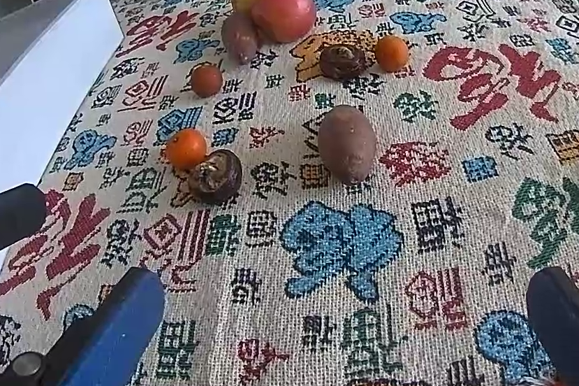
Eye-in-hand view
<question>In a depth map from this camera where larger values mean farther, would the red apple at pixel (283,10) have a larger value than the dark wrinkled fruit at pixel (217,177)?</question>
<answer>Yes</answer>
<question>Suppose the dark wrinkled fruit at pixel (217,177) and the red apple were shifted, keeping their distances from the camera, so it looked straight through both. Which would be in front, the dark wrinkled fruit at pixel (217,177) or the red apple?</question>
<answer>The dark wrinkled fruit</answer>
